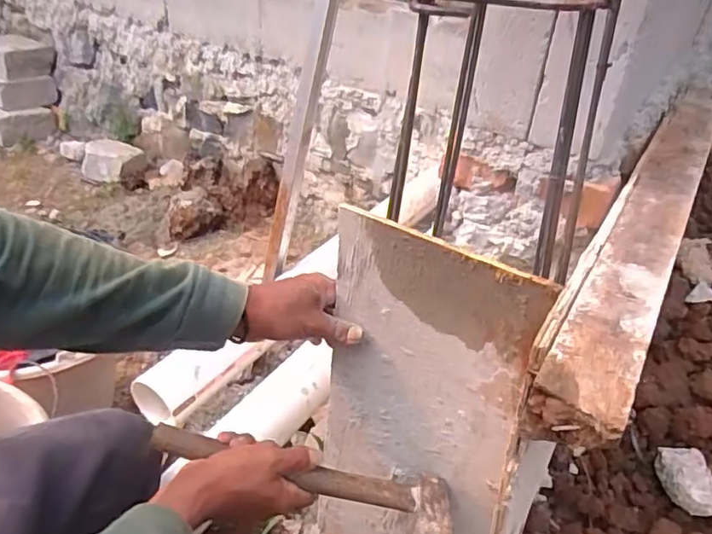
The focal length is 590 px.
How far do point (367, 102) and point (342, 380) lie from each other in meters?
1.184

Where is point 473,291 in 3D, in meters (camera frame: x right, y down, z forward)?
(0.093, 0.019, 0.461)

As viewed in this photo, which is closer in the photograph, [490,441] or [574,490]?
[490,441]

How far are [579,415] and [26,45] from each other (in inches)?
95.66

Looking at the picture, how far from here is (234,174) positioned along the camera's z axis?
76.31 inches

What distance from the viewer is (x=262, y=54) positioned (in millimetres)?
1782

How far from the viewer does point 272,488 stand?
1.636ft

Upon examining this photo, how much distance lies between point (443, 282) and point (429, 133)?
3.793 ft

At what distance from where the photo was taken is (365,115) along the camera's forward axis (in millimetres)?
1665

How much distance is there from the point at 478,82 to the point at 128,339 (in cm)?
42.3

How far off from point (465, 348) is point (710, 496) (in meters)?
0.356

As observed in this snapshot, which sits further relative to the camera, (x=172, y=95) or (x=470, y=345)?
(x=172, y=95)

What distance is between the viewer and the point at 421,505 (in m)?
0.552

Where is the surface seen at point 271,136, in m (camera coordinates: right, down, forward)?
(-0.260, -0.406, 1.867)

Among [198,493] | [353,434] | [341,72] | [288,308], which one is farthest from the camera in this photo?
[341,72]

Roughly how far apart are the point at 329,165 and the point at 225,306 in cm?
133.2

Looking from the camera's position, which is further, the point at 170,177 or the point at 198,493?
the point at 170,177

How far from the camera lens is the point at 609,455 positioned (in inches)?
27.39

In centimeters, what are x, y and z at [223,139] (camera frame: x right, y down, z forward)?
(-42.7, -41.3, 195.6)

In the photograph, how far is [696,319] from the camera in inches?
28.25

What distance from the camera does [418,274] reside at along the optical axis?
0.491m

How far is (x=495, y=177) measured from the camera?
0.634 metres

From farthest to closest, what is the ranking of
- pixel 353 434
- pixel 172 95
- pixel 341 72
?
1. pixel 172 95
2. pixel 341 72
3. pixel 353 434
